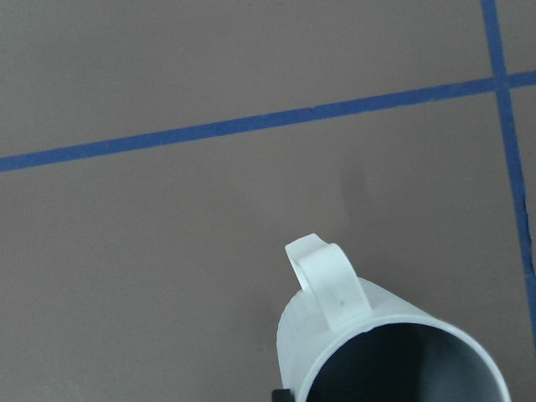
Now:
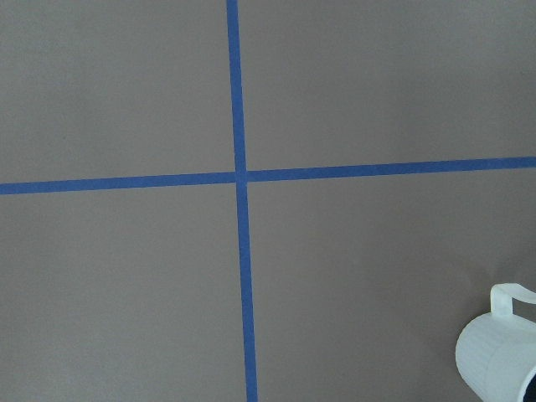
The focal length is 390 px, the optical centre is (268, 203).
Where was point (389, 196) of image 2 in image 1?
[128, 178]
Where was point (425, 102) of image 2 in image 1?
[160, 54]
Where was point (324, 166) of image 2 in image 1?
[44, 149]
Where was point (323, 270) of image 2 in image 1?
[59, 279]
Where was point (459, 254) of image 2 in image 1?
[225, 241]
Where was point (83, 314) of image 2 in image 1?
out of view
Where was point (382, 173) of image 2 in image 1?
[116, 151]
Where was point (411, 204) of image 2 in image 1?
[158, 186]
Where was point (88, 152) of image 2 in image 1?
out of view
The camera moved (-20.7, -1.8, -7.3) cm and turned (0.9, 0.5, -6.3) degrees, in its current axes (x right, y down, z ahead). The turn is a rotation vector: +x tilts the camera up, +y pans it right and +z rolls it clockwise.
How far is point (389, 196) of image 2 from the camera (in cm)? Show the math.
Same point in image 1: (128, 178)
Lens distortion: small
Corrected for the turn = (128, 178) rotated by (-0.9, -0.5, 6.3) degrees = (128, 169)
Parallax in x = 128 - 389 = -261 px
Pixels from centre = 128 - 268 = -140 px
Depth = (focal length × move right - pixels from centre × move ahead) / parallax = (390 × (-20.7) - (-140) × (-7.3)) / (-261) = (-8073 - 1022) / (-261) = -9095 / (-261) = 34.8 cm
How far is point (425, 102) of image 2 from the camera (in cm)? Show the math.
Same point in image 1: (160, 54)
Lens distortion: small
Corrected for the turn = (160, 54) rotated by (-0.9, -0.5, 6.3) degrees = (174, 50)
Parallax in x = 174 - 425 = -251 px
Pixels from centre = 174 - 268 = -94 px
Depth = (focal length × move right - pixels from centre × move ahead) / parallax = (390 × (-20.7) - (-94) × (-7.3)) / (-251) = (-8073 - 686.2) / (-251) = -8759.2 / (-251) = 34.9 cm
